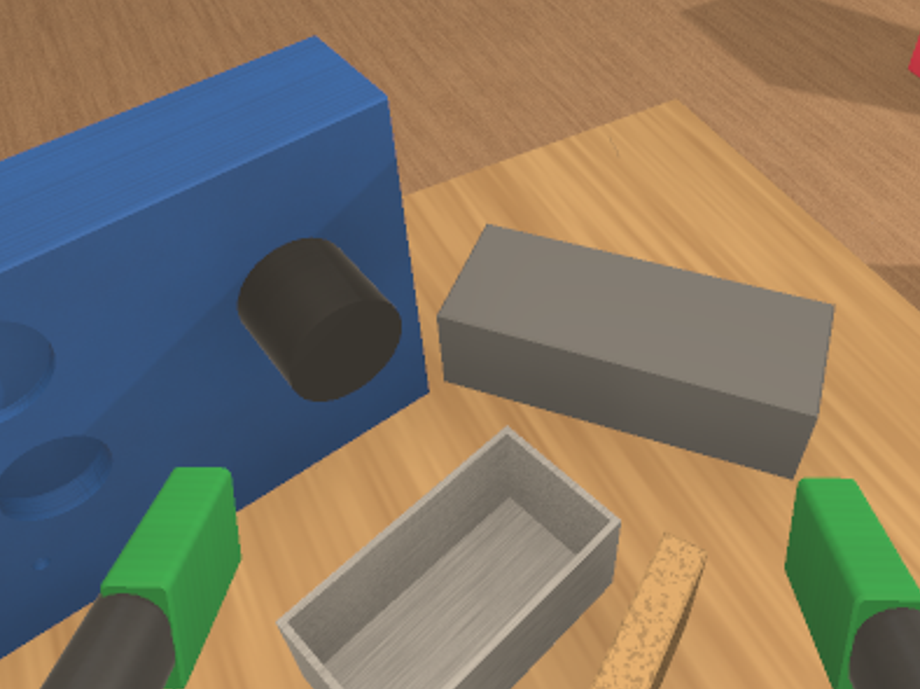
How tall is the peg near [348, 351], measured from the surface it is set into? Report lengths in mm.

26 millimeters

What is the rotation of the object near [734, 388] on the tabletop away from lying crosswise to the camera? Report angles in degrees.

22 deg

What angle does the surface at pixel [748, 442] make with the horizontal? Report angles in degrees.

90 deg

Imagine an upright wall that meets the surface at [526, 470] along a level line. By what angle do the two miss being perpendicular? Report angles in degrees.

90 deg

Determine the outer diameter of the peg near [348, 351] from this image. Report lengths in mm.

30 millimeters

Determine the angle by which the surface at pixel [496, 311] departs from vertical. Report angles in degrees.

90 deg

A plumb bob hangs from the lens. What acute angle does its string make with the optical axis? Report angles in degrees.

39 deg

